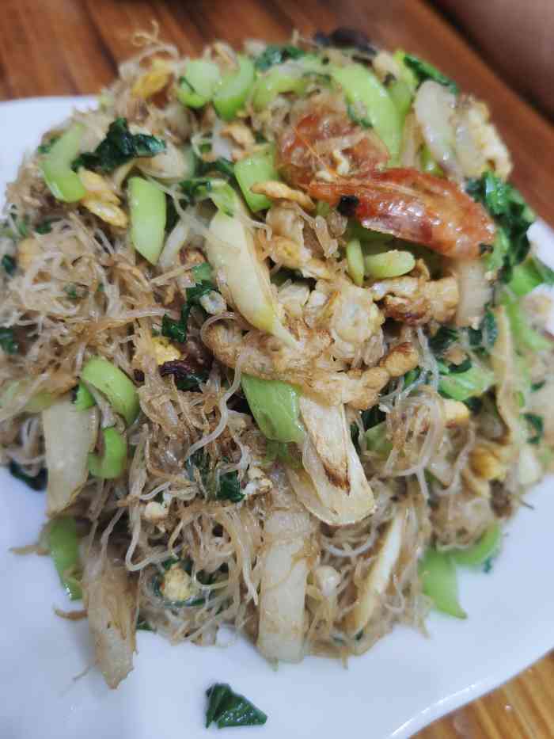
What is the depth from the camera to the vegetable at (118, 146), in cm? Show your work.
Edges: (72, 168), (154, 135)
Physical size across the view ≈ 2.6 cm
Apparent size = √((154 − 72)² + (168 − 135)²) = 88 px
Focal length ≈ 550 px
Depth = focal length × physical size / apparent size = 550 × 2.6 / 88 = 16.2 cm
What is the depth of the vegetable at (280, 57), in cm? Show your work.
Edges: (255, 67), (303, 50)
Physical size across the view ≈ 2.5 cm
Apparent size = √((303 − 255)² + (67 − 50)²) = 51 px
Depth = focal length × physical size / apparent size = 550 × 2.5 / 51 = 27.0 cm
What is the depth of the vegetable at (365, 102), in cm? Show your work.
Edges: (332, 65), (398, 155)
Physical size across the view ≈ 3.3 cm
Apparent size = √((398 − 332)² + (155 − 65)²) = 112 px
Depth = focal length × physical size / apparent size = 550 × 3.3 / 112 = 16.2 cm
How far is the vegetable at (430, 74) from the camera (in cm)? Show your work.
Edges: (402, 59), (456, 93)
Physical size across the view ≈ 2.2 cm
Apparent size = √((456 − 402)² + (93 − 59)²) = 64 px
Depth = focal length × physical size / apparent size = 550 × 2.2 / 64 = 18.9 cm
